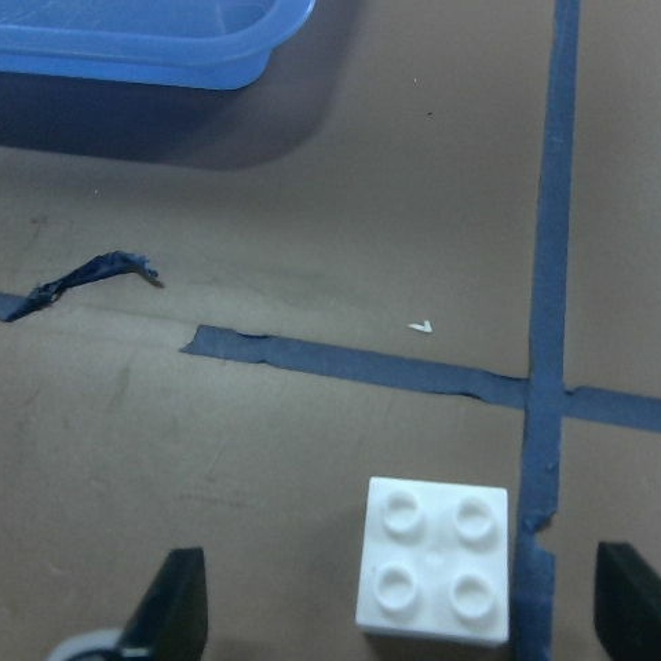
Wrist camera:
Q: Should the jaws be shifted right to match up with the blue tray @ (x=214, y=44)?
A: No
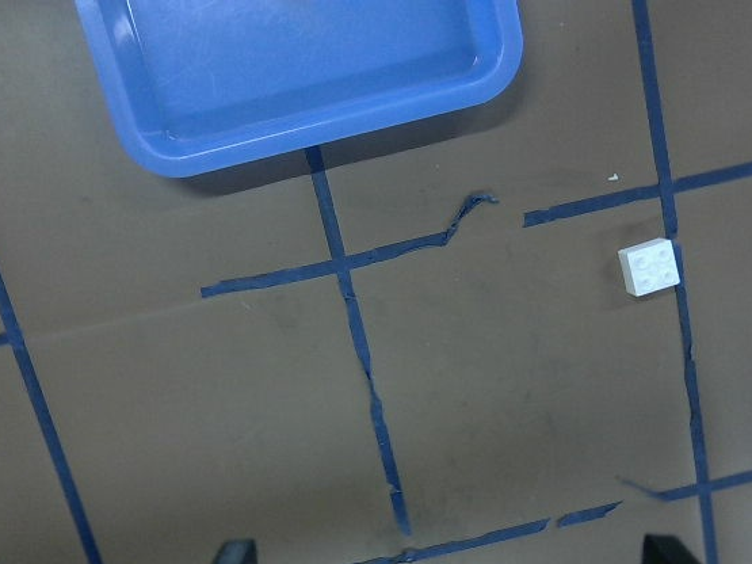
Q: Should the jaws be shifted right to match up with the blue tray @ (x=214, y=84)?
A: No
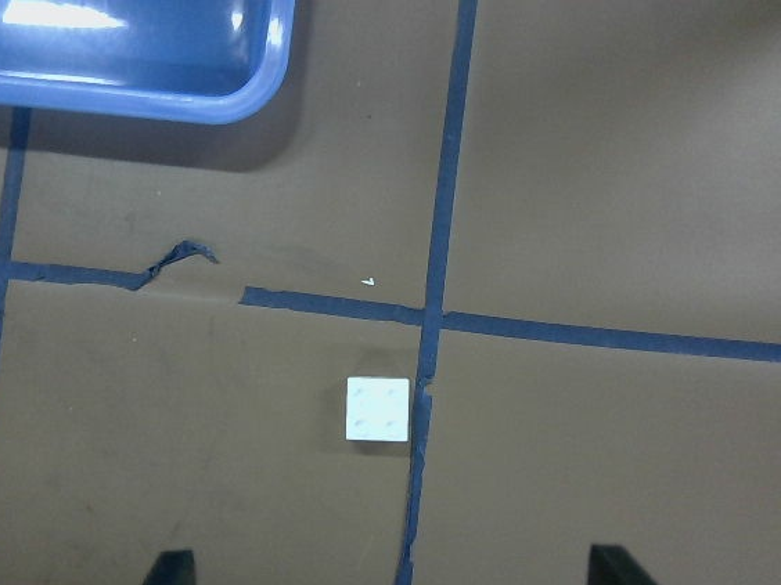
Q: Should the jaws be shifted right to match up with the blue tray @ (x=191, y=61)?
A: No
